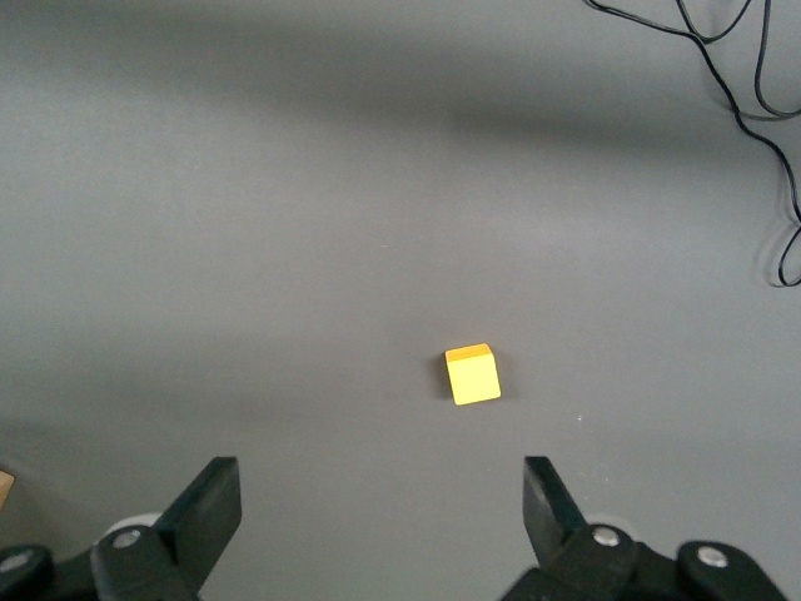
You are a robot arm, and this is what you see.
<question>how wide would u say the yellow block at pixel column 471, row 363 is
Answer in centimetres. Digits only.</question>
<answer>5.1</answer>
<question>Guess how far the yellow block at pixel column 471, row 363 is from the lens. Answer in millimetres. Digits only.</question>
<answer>518</answer>
